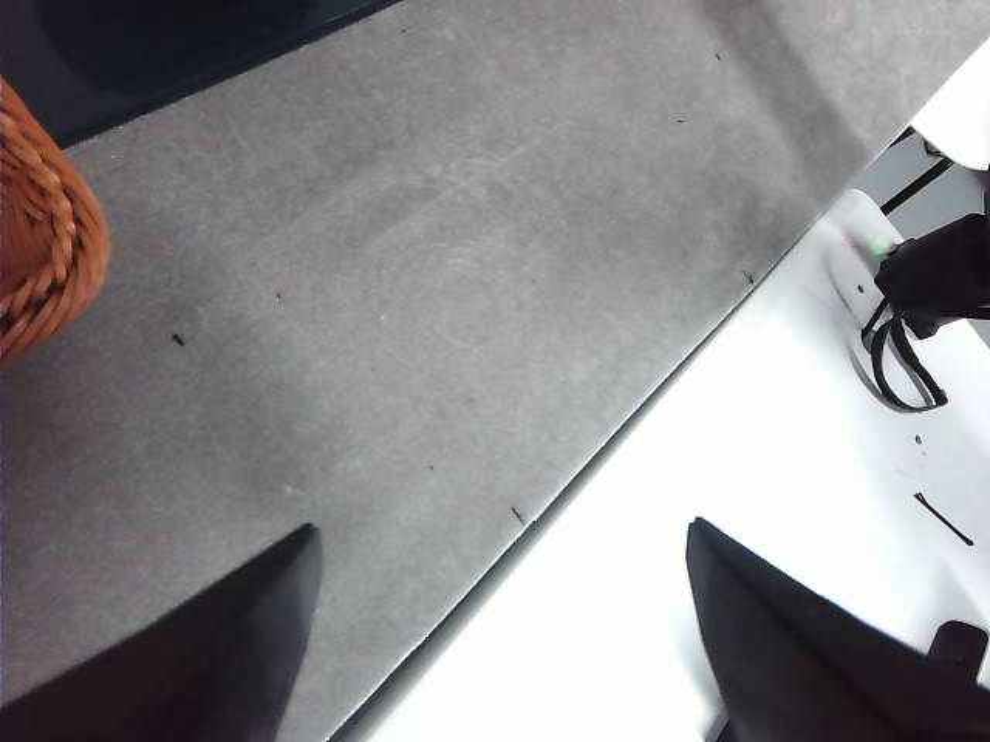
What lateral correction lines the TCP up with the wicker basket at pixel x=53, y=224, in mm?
left 134 millimetres
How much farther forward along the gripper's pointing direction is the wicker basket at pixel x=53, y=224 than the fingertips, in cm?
10.4 centimetres
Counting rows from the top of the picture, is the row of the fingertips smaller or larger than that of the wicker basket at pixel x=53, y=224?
larger
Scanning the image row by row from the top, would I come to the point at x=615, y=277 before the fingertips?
yes
